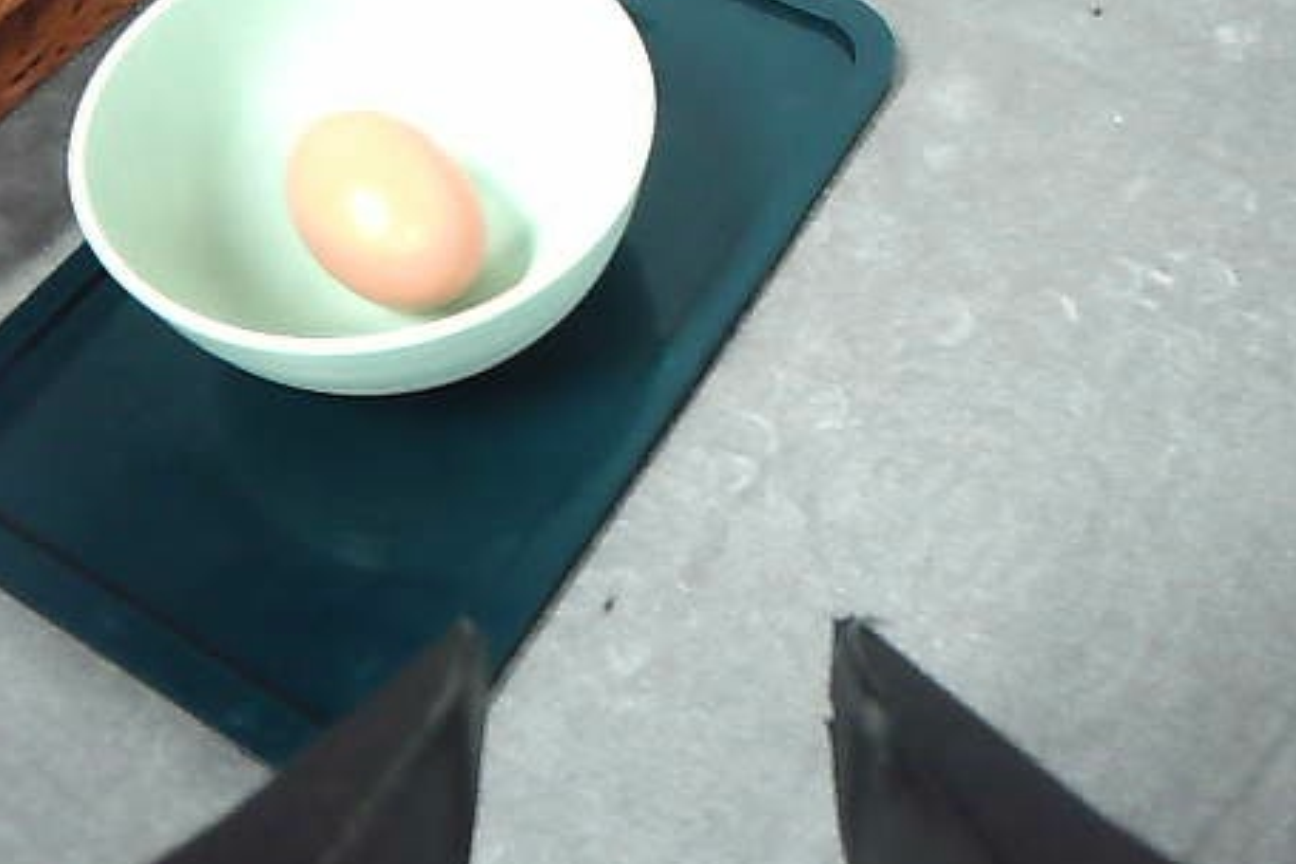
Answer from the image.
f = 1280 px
Operator: So how far away from us is the egg in this picture? Roughly is fine. Don't use digits.
Robot: thirty-one centimetres
Operator: the egg, width
Roughly is fine. Don't use digits.
Robot: six centimetres
Operator: What's the camera's distance to the bowl? Roughly is fine. Don't use digits.
Robot: thirty-four centimetres
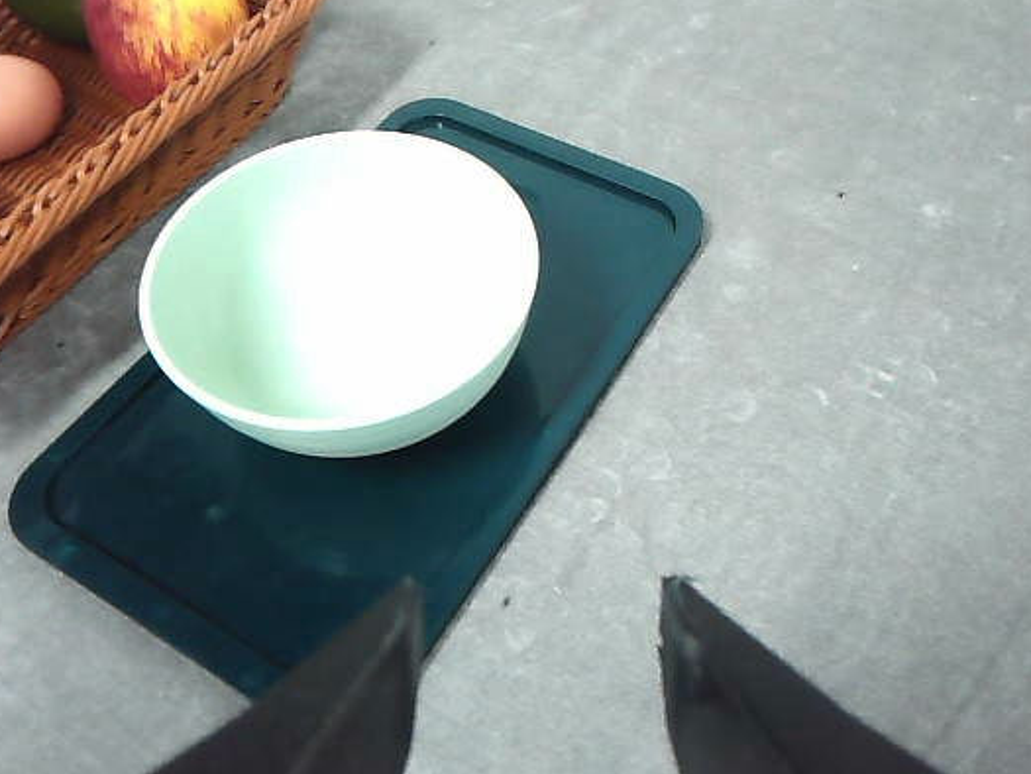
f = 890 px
Operator: So how far away from us is the bowl in this picture? Roughly is fine. Don't use digits.
Robot: thirty-five centimetres
Operator: the bowl, width
Roughly is fine. Don't use digits.
Robot: thirteen centimetres
Operator: What's the camera's distance to the tray @ (x=242, y=547)? Roughly is fine. Don't use digits.
Robot: thirty-one centimetres
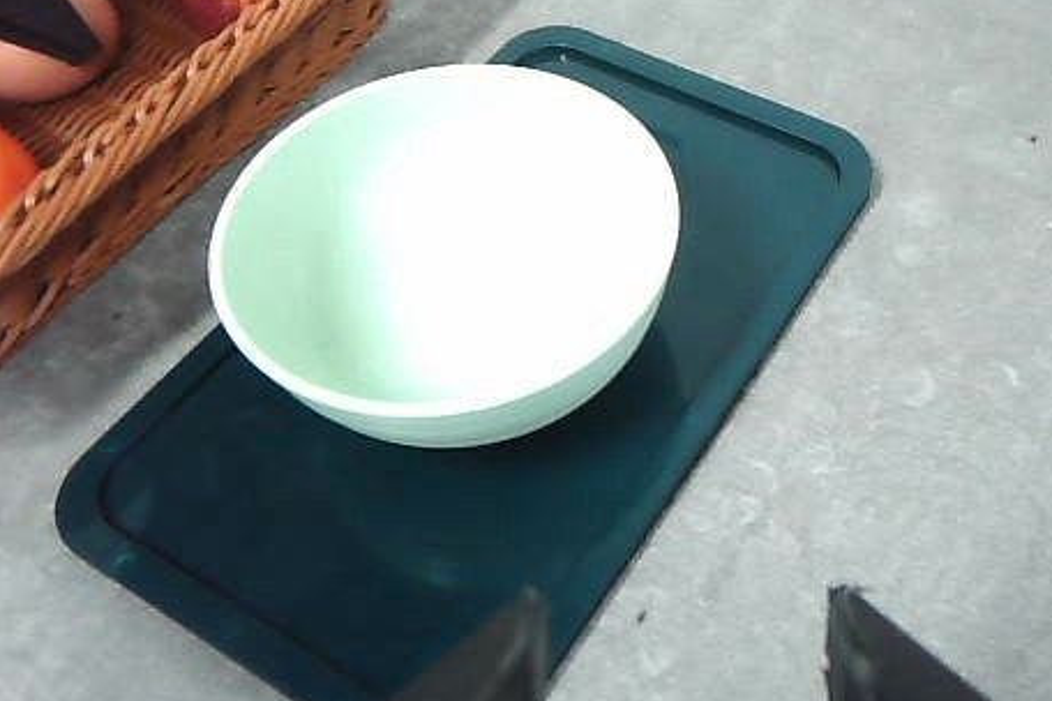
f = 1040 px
Operator: So how far away from us is the bowl in this picture? Roughly is fine. Don't use digits.
Robot: thirty-five centimetres
Operator: What's the camera's distance to the tray @ (x=326, y=552)? Roughly is fine. Don't use digits.
Robot: thirty-one centimetres
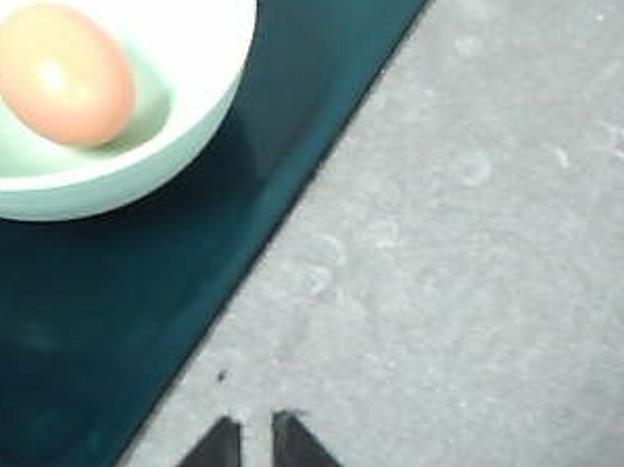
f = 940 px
Operator: So how far away from us is the tray @ (x=11, y=349) in this picture? Roughly is fine. Don't use digits.
Robot: thirty centimetres
Operator: What's the camera's distance to the egg? Roughly is fine. Don't use digits.
Robot: thirty-one centimetres
